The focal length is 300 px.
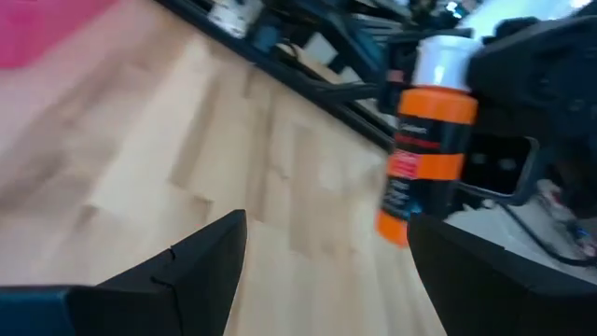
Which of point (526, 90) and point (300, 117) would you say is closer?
point (526, 90)

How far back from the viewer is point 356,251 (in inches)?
14.73

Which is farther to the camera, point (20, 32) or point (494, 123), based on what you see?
point (20, 32)

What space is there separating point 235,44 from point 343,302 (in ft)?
1.26

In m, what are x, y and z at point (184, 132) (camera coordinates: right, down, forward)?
(-0.120, -0.040, 0.309)

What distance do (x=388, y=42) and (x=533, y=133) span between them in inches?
5.02

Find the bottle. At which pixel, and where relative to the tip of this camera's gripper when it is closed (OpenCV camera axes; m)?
(428, 140), offset (0.049, -0.033, 0.031)

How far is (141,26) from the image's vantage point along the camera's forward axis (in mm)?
360

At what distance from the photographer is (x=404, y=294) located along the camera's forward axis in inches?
15.10

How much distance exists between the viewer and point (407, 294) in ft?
1.27

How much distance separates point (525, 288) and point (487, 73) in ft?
0.37

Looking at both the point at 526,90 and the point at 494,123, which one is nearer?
the point at 526,90

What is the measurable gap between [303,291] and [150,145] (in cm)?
19.8

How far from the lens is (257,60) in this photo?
472 millimetres

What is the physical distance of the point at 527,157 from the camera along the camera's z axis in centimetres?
19.0

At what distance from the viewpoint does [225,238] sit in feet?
0.27

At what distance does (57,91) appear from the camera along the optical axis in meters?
0.25

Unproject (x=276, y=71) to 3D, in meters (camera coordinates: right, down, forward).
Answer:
(-0.040, -0.161, 0.489)
